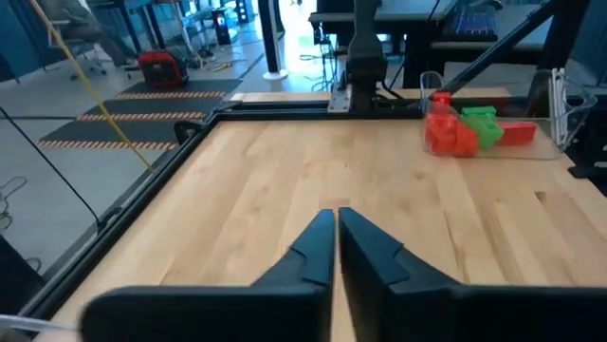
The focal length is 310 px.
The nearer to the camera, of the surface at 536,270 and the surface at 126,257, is the surface at 536,270.
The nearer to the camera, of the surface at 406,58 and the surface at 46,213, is the surface at 406,58.
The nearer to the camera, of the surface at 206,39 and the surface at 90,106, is the surface at 90,106.
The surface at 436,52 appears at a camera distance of 0.973 m.
